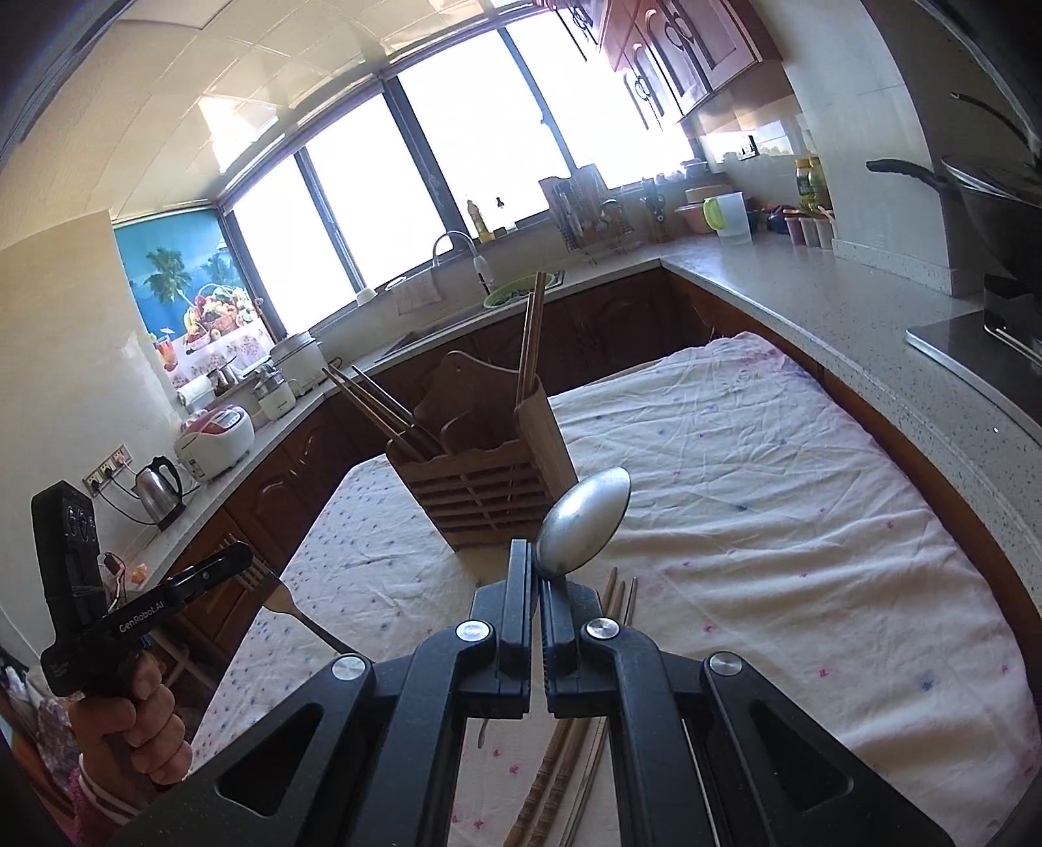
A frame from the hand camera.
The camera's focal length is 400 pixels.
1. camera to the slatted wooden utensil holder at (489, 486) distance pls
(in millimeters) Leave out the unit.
353
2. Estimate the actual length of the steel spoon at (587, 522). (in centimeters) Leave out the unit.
3.6
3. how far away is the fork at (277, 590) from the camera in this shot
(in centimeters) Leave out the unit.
21.9
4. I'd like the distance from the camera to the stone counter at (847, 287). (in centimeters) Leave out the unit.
46.3
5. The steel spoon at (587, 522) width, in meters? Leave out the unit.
0.018
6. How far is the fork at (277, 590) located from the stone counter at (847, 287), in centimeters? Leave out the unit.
81.3
